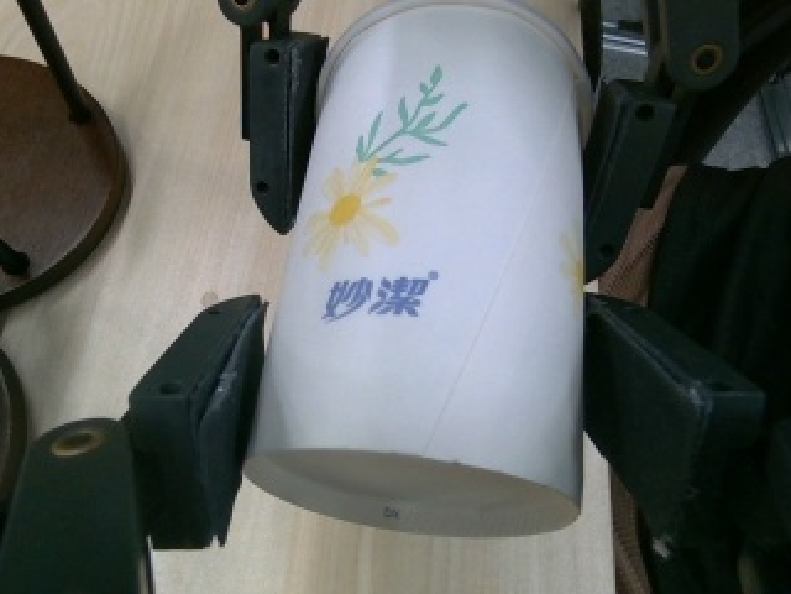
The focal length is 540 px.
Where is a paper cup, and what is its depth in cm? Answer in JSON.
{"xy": [416, 439], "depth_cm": 6.1}
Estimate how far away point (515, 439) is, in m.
0.063
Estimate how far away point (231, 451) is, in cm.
7.5
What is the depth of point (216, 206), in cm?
21.0
